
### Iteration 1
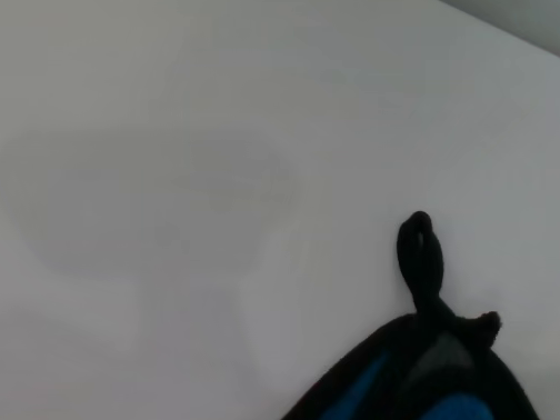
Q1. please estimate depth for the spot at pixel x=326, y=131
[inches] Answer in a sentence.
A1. From the lens, the spot at pixel x=326, y=131 is about 11 inches away.


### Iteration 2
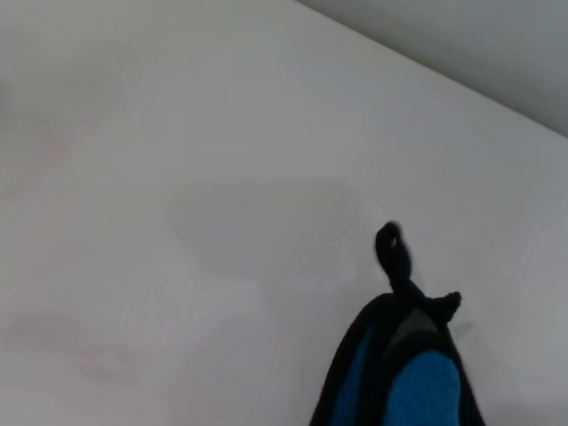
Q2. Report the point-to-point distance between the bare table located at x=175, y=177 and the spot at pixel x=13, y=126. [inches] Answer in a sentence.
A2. From the bare table located at x=175, y=177 to the spot at pixel x=13, y=126 it is 4 inches.


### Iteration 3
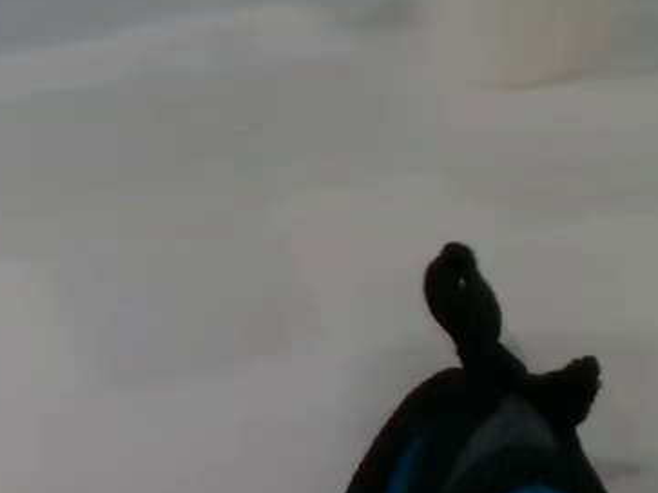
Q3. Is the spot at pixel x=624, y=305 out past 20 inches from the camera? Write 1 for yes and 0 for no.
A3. 0

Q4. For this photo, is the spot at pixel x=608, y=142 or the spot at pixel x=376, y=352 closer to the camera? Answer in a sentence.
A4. Of the spot at pixel x=608, y=142 and the spot at pixel x=376, y=352, nearest the camera position is the spot at pixel x=376, y=352.

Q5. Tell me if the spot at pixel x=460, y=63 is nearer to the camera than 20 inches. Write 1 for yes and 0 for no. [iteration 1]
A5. 1

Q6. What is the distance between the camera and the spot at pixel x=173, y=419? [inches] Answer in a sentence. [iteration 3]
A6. Along the camera's viewing axis, the spot at pixel x=173, y=419 is 10 inches out.

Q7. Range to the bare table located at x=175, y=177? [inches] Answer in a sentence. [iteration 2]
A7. From where the picture was taken, the bare table located at x=175, y=177 is about 13 inches away.

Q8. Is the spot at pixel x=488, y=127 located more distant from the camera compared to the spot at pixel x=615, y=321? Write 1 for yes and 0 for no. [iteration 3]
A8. 1

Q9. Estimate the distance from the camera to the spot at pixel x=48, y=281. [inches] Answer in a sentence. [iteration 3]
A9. Seen from the camera, the spot at pixel x=48, y=281 lies at a depth of 11 inches.

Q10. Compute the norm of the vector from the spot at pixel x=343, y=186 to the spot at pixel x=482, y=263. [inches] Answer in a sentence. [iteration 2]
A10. As the crow flies, the spot at pixel x=343, y=186 to the spot at pixel x=482, y=263 is 4 inches.

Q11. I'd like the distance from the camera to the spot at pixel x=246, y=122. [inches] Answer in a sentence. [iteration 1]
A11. The distance from the camera to the spot at pixel x=246, y=122 is 11 inches.

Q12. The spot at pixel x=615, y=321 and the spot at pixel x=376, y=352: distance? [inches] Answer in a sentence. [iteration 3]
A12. The straight-line distance between the spot at pixel x=615, y=321 and the spot at pixel x=376, y=352 is 2 inches.

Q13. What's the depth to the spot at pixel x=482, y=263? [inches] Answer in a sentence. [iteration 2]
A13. The distance from the camera to the spot at pixel x=482, y=263 comes out to 12 inches.

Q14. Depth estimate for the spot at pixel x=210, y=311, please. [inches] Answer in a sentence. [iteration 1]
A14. The photo places the spot at pixel x=210, y=311 at a depth of 9 inches.

